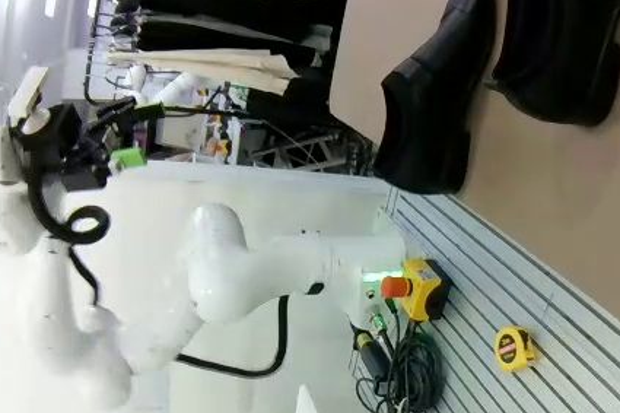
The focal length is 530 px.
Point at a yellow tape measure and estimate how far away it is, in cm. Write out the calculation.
Location: (514, 350)
Opposite edges: (504, 327), (524, 369)
Size in pixels = sqrt((524 - 504)^2 + (369 - 327)^2) = 47 px
Actual size ≈ 6.3 cm
Distance = focal length * actual size / size in pixels = 530 * 6.3 / 47 = 71.0 cm
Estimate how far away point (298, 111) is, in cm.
276.0
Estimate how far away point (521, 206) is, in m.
0.496
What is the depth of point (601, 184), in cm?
40.0
